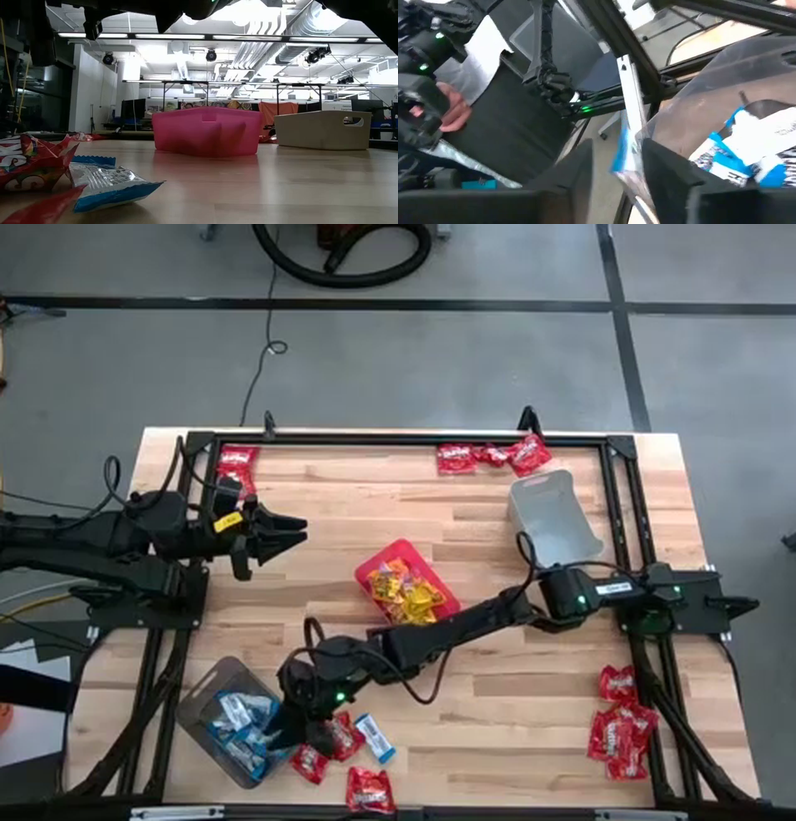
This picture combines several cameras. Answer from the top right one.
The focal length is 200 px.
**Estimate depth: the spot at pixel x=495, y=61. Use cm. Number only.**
174.8

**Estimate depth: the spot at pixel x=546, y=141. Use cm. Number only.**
209.1

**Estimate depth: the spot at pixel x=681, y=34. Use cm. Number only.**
223.3

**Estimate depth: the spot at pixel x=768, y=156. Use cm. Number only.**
17.4

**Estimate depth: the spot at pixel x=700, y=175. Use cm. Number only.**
6.5

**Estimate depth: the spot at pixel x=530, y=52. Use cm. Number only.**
137.3

